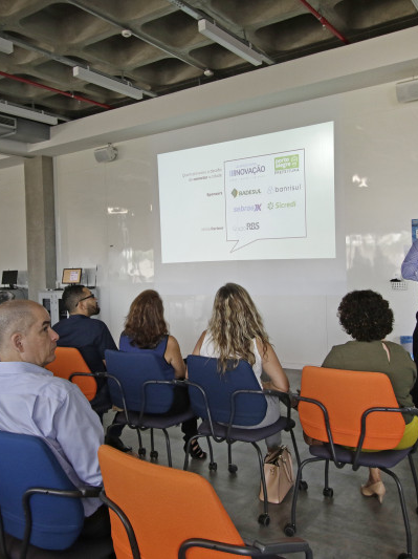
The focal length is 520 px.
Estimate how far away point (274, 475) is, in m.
2.727
